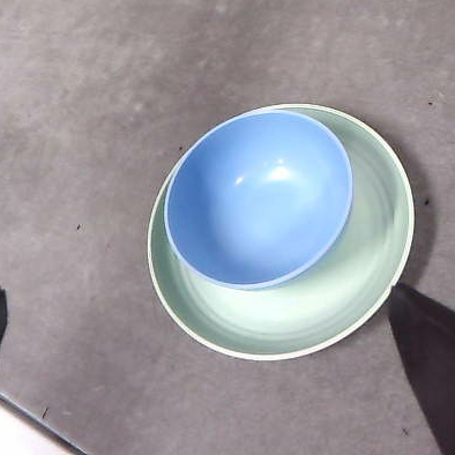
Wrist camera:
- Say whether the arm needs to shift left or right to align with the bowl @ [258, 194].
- Right
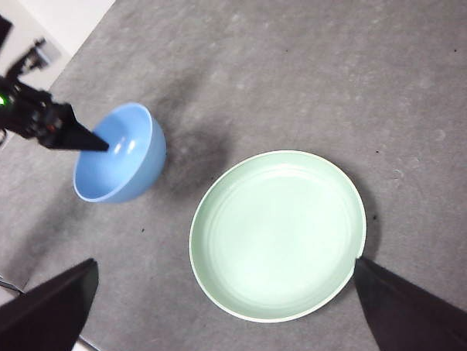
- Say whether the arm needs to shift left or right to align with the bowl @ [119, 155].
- Left
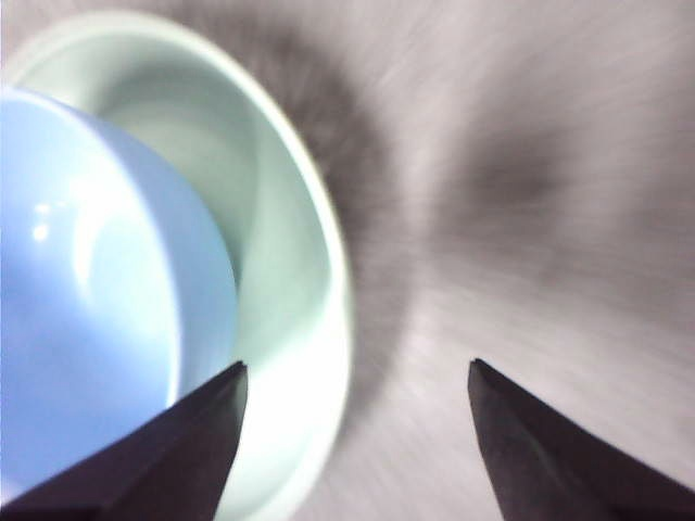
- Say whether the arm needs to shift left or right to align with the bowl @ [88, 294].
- Left
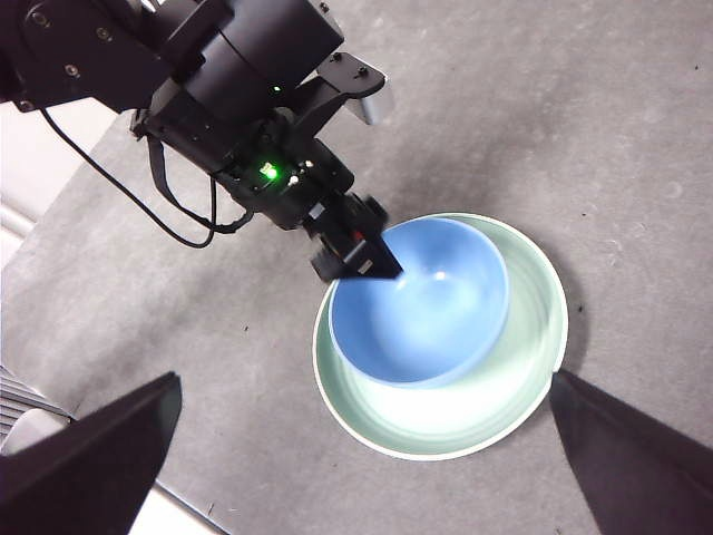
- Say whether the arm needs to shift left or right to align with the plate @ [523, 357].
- Right
